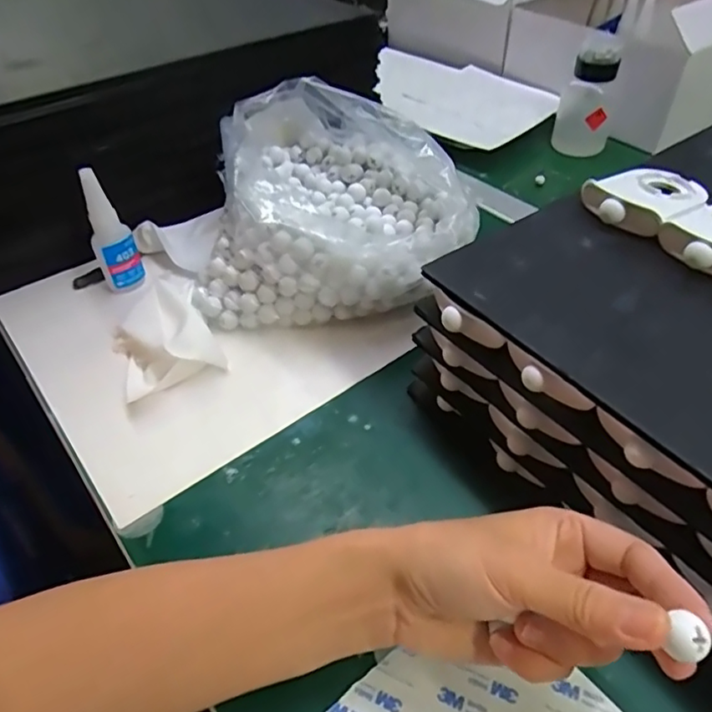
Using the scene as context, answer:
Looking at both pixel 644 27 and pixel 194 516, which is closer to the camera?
pixel 194 516

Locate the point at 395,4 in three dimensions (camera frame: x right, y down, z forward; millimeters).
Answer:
(66, -580, 946)

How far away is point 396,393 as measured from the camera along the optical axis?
424 millimetres

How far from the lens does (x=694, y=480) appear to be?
0.260 meters

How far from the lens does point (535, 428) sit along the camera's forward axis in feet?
1.051

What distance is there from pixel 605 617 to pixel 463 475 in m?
0.165

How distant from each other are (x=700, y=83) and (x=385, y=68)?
39.4 cm

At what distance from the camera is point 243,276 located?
0.461 meters

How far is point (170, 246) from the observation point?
557 millimetres

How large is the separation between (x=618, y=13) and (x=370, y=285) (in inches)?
27.65

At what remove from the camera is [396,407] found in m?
0.415

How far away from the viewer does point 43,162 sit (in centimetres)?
47.2

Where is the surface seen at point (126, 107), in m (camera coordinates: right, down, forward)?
(-0.198, -0.215, 0.495)

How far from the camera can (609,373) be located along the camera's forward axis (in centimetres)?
28.2

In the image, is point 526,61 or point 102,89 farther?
point 526,61

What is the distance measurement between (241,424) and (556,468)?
21.0 centimetres

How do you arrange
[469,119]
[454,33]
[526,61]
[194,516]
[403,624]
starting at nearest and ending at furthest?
[403,624] → [194,516] → [469,119] → [526,61] → [454,33]

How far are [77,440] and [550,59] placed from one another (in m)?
0.818

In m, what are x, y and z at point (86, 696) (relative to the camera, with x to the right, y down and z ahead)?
(-0.121, 0.153, 0.258)

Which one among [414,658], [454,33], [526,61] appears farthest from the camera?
[454,33]

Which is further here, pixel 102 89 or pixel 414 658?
pixel 102 89

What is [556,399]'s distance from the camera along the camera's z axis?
30.1 cm

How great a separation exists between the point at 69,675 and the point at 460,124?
0.681 m
